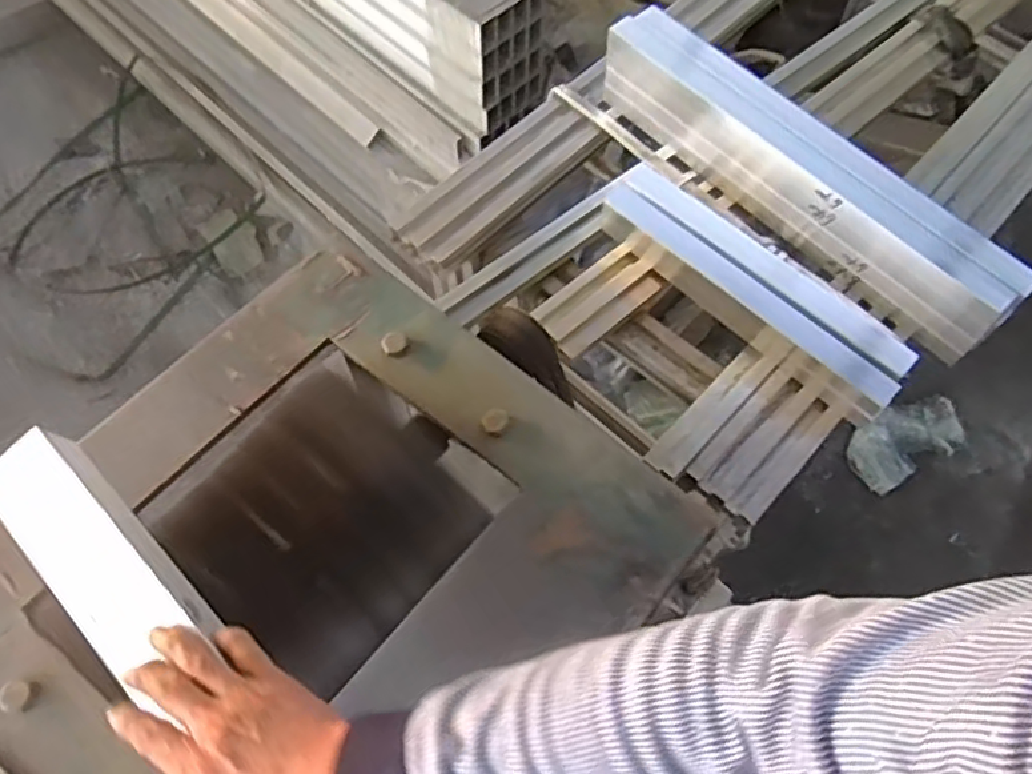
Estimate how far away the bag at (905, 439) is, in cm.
157.4
